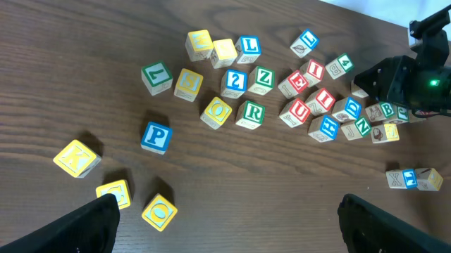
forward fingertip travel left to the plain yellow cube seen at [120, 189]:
12.2 centimeters
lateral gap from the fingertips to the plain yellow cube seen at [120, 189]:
left: 11.6 centimeters
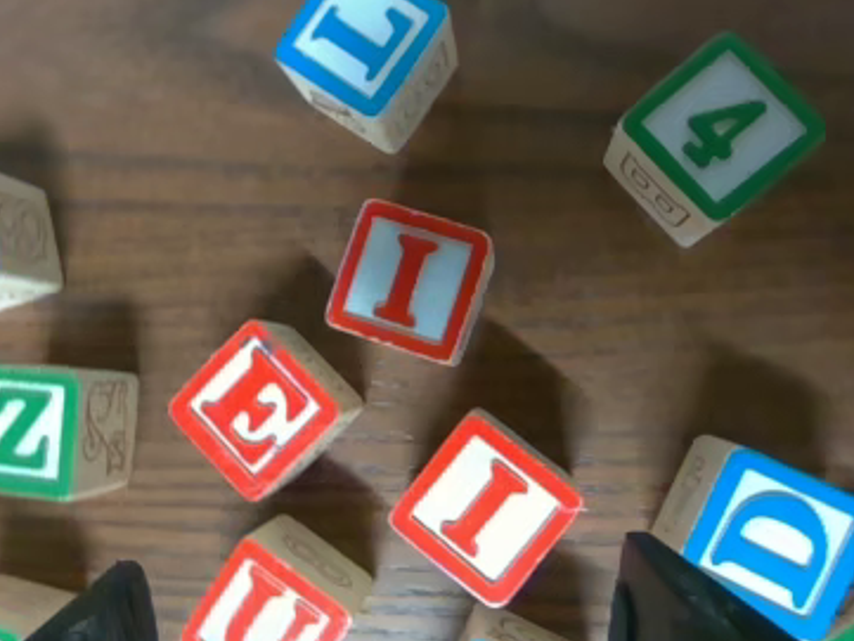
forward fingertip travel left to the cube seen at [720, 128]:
8.9 centimeters
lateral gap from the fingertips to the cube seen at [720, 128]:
right: 7.3 centimeters
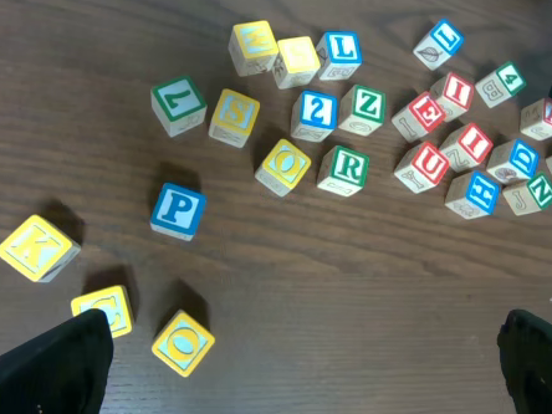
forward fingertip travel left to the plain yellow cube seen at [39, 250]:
13.0 centimeters
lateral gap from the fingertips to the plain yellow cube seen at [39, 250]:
left: 15.9 centimeters
